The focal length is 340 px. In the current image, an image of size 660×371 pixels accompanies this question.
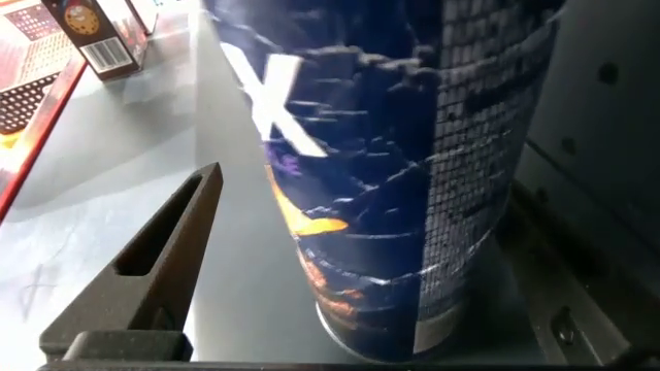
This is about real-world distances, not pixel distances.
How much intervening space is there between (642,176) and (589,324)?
4.6 centimetres

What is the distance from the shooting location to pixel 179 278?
89mm

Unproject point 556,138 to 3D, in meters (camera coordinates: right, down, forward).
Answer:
(0.076, -0.015, 0.112)

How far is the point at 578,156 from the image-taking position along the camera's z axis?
106mm

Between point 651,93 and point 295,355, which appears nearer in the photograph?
point 651,93

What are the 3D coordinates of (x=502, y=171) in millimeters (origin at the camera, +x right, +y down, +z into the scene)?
(33, -2, 63)

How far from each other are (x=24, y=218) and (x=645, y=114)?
324 millimetres

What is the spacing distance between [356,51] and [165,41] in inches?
17.09

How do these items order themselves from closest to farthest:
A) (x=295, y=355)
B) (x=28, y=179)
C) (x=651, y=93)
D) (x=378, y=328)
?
(x=651, y=93) < (x=378, y=328) < (x=295, y=355) < (x=28, y=179)

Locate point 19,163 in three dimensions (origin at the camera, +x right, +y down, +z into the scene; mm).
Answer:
(-250, -17, 270)

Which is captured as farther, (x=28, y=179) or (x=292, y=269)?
(x=28, y=179)

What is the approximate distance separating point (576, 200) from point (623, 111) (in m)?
0.035

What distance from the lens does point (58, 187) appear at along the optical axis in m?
0.245

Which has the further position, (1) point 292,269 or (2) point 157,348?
(1) point 292,269

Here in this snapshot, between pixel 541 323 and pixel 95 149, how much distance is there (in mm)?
312

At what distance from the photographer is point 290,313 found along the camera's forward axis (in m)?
0.159

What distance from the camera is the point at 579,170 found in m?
0.107

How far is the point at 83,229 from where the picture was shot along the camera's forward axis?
21.3 cm

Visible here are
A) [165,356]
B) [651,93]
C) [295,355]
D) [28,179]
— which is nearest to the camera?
[165,356]

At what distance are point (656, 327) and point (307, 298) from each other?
0.410 feet

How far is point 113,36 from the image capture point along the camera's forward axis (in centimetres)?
32.5

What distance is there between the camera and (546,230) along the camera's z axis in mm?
89

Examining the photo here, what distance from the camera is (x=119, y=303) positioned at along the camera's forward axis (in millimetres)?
70
